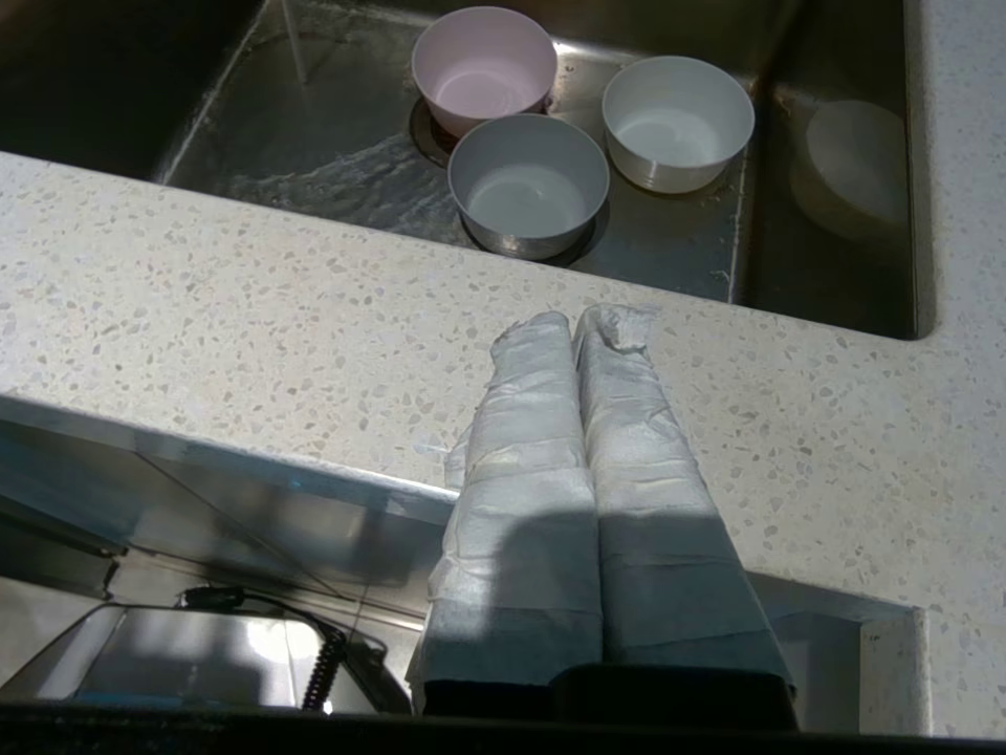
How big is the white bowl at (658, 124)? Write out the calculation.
Actual size ≈ 11.9 cm
Endpoints: (605, 124), (753, 124)
Size in pixels = 753 − 605 = 148 px
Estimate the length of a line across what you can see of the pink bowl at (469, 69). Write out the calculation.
Actual size ≈ 12.1 cm
Endpoints: (418, 87), (552, 41)
Size in pixels = √((552 − 418)² + (87 − 41)²) = 142 px
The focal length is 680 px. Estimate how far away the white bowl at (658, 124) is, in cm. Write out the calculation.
Depth = focal length × actual size / size in pixels = 680 × 11.9 / 148 = 54.7 cm
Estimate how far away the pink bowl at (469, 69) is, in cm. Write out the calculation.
Depth = focal length × actual size / size in pixels = 680 × 12.1 / 142 = 57.9 cm
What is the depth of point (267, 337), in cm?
24.4
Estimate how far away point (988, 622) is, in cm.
20.7
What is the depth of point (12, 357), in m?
0.24
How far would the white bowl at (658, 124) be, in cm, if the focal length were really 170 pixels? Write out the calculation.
Depth = focal length × actual size / size in pixels = 170 × 11.9 / 148 = 13.7 cm
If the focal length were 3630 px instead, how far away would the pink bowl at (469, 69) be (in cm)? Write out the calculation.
Depth = focal length × actual size / size in pixels = 3630 × 12.1 / 142 = 309.3 cm
